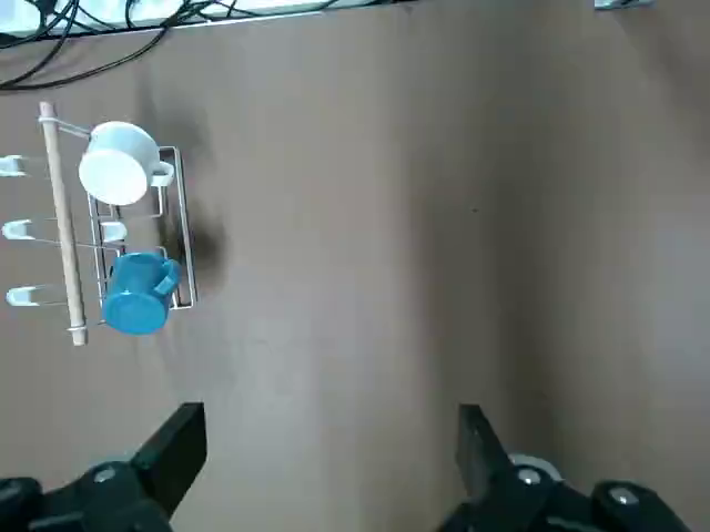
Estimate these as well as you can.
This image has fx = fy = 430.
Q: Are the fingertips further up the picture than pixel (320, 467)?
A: Yes.
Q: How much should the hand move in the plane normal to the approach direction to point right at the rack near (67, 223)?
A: The planar move that aligns the end effector with the rack is 0.300 m left and 0.064 m up.
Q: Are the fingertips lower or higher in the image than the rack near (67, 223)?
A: The fingertips are lower in the image.
